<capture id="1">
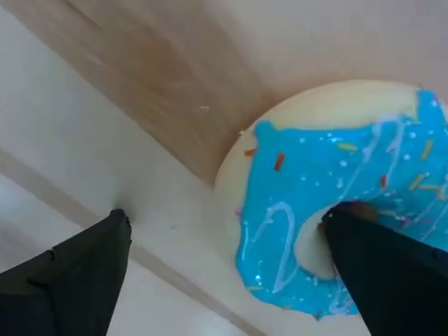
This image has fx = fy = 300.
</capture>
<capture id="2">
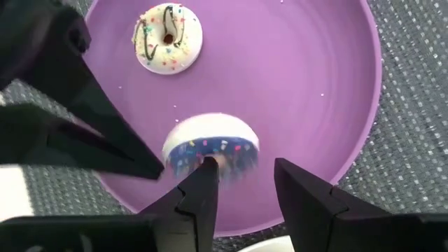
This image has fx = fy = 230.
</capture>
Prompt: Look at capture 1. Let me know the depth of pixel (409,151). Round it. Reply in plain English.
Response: Measured from the camera, pixel (409,151) is 8 centimeters away.

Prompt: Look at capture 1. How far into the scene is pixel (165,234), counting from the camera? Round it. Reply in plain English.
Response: The range from the camera to pixel (165,234) is 11 centimeters.

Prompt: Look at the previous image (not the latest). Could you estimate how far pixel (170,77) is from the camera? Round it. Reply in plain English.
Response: The z-distance from the camera to pixel (170,77) is 9 centimeters.

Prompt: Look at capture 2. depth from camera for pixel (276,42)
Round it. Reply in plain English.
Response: From the lens, pixel (276,42) is about 15 centimeters away.

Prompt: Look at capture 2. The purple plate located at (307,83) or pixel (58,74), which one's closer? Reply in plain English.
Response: Pixel (58,74) and the purple plate located at (307,83) differ in depth, and the closer of them is pixel (58,74).

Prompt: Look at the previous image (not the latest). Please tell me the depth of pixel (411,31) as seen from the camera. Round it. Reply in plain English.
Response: The camera sees pixel (411,31) at a depth of 9 centimeters.

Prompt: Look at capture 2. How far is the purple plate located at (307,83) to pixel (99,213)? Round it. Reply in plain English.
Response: The direct distance between the purple plate located at (307,83) and pixel (99,213) works out to 18 centimeters.

